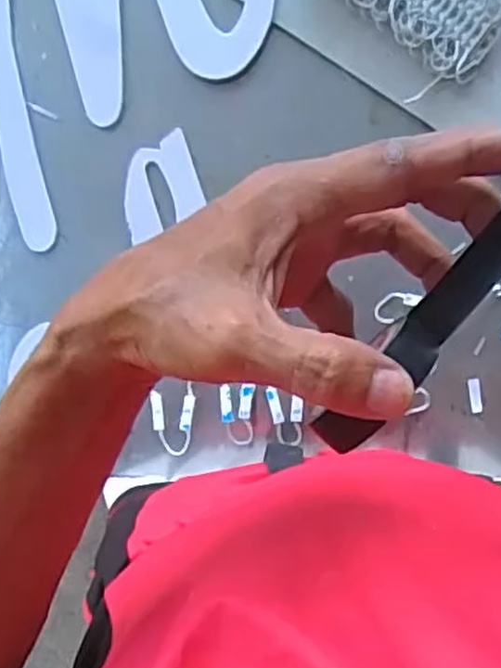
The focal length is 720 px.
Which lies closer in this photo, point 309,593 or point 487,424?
point 309,593

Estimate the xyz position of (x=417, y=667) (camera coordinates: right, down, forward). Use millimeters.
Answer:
(61, 121, 249)

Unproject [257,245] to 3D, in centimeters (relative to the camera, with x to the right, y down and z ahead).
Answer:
(0.3, -2.9, 24.7)

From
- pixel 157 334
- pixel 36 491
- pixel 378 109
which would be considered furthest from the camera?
pixel 378 109

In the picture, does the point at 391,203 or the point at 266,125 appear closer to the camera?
the point at 391,203

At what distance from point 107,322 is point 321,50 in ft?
1.128

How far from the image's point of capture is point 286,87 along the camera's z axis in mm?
532

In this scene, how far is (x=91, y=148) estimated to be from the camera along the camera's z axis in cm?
54.2

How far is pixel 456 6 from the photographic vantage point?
498 millimetres

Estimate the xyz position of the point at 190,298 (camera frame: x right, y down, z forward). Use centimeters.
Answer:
(-1.9, -1.1, 24.2)

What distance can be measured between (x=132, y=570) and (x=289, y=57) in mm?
365

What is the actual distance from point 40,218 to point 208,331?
353 mm

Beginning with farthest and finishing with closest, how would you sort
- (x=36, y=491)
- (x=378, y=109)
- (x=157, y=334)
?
(x=378, y=109), (x=36, y=491), (x=157, y=334)

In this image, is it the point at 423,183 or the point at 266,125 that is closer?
the point at 423,183

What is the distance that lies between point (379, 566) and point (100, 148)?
375 millimetres

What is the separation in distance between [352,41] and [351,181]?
31.2cm

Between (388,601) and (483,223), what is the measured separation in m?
0.152

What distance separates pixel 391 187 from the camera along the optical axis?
0.826 ft

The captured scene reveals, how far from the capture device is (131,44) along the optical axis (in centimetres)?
53.9

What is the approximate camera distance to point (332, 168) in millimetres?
246

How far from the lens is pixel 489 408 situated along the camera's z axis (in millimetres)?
527

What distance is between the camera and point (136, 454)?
1.828ft

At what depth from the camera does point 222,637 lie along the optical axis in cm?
29.3
